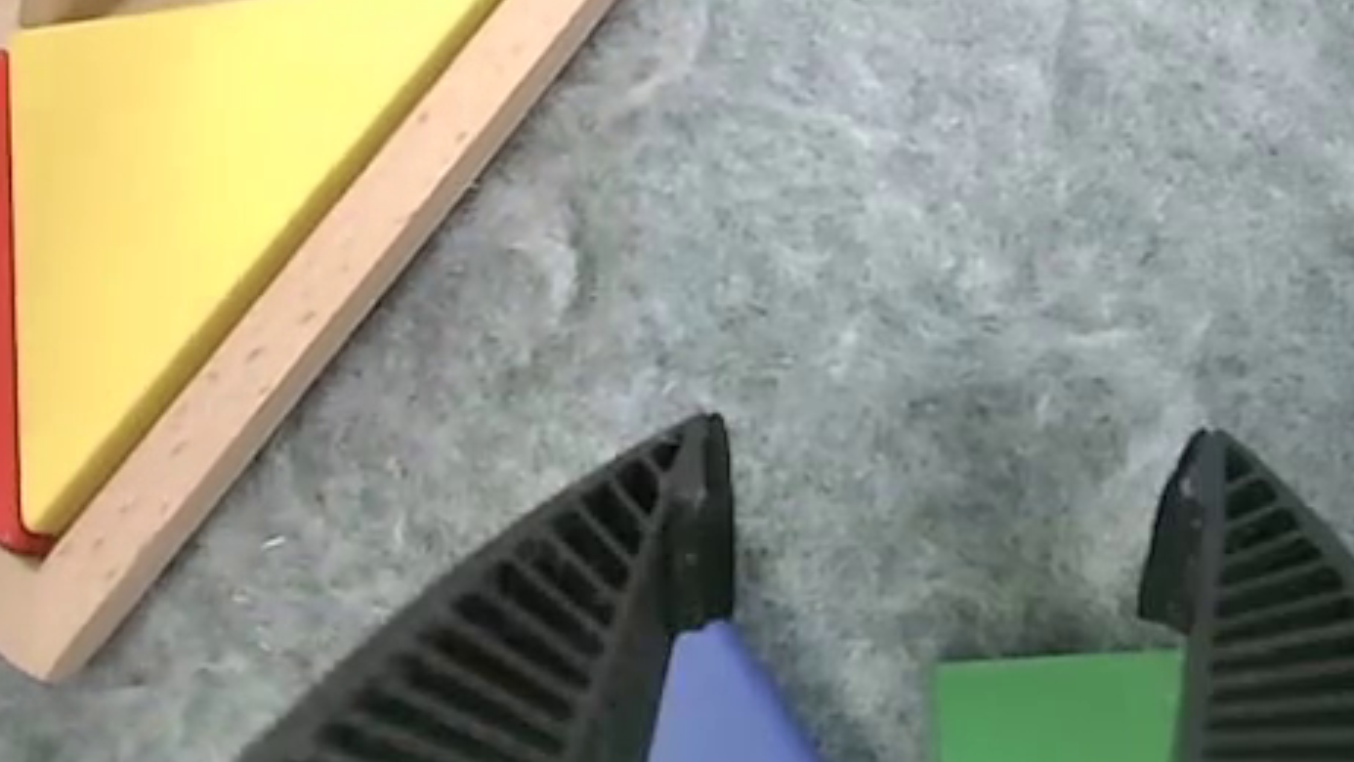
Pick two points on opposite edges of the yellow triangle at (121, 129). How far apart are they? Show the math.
True size: about 5.3 cm
Edge pixels: (12, 41), (282, 261)
Size in the image = sqrt((282 - 12)^2 + (261 - 41)^2) = 348 px
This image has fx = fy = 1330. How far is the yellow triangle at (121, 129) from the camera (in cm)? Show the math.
Depth = focal length * true size / size in the image = 1330 * 5.3 / 348 = 20.3 cm
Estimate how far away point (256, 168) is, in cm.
19.3
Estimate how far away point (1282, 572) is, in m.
0.11
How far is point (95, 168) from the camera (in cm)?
19.2
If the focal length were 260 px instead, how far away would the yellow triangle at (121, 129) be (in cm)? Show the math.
Depth = focal length * true size / size in the image = 260 * 5.3 / 348 = 4.0 cm
